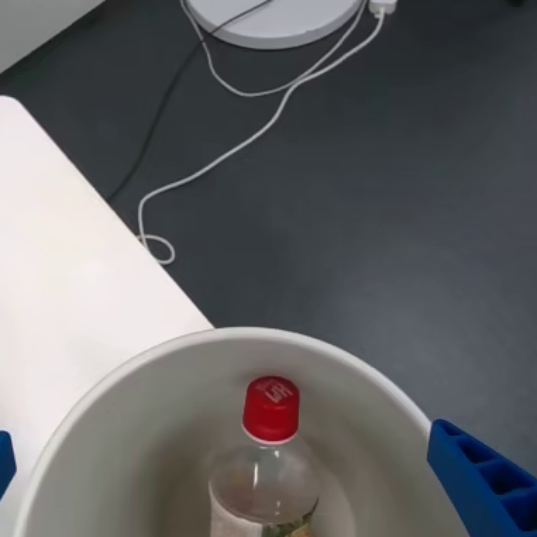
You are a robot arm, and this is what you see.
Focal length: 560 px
> Scanning the photo from top to bottom, do you reach the bottle near x=264, y=501 after the red cap near x=272, y=410?
yes
> With a gradient filter shading the upper part of the frame, which of the red cap near x=272, y=410 or the bottle near x=264, y=501 receives heavier shading?
the red cap
